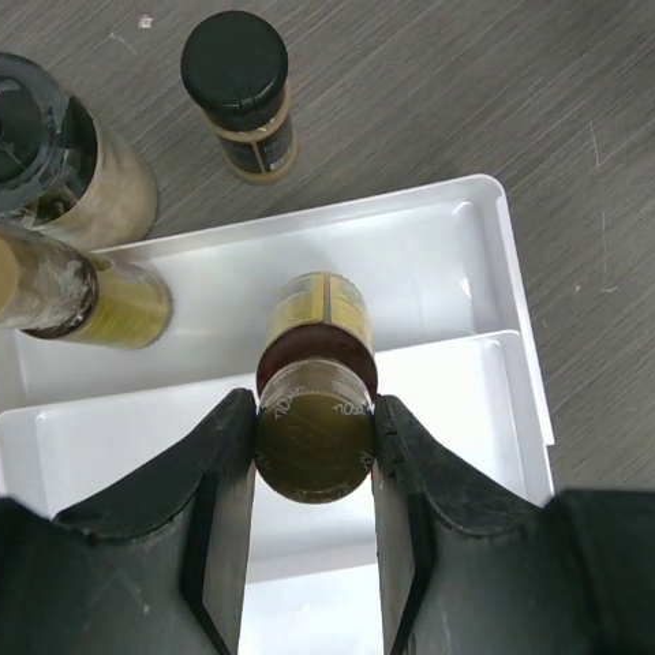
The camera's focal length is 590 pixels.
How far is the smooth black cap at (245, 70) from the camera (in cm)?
22.5
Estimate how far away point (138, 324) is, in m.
0.27
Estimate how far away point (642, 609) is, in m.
0.03
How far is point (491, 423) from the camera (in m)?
0.32
